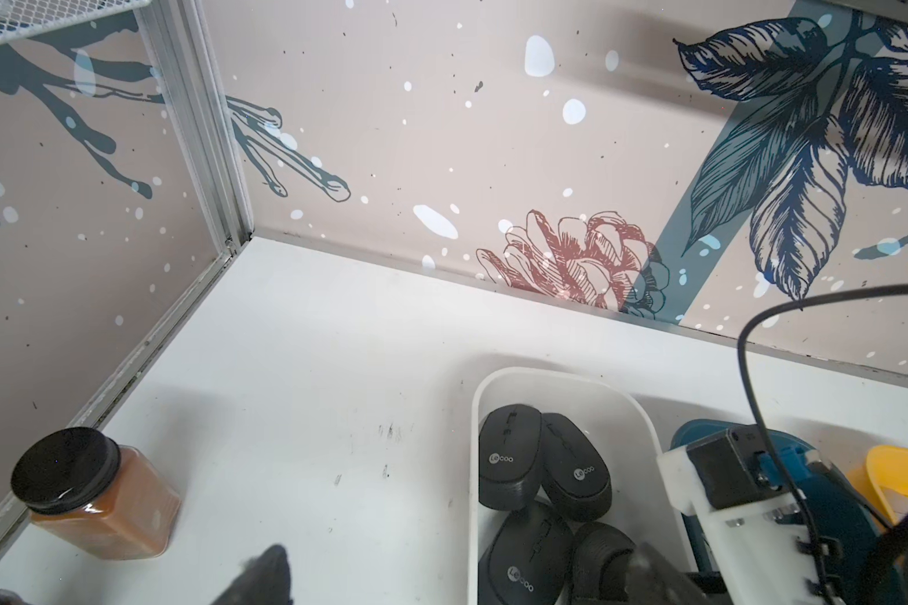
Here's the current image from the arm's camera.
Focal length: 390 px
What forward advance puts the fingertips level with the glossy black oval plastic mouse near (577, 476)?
Approximately 189 mm.
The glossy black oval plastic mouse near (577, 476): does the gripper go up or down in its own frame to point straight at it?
The gripper should go down.
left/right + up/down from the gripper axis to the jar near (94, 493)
Move the gripper 201 mm left and 81 mm down.
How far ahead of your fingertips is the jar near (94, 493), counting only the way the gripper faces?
Still 95 mm.
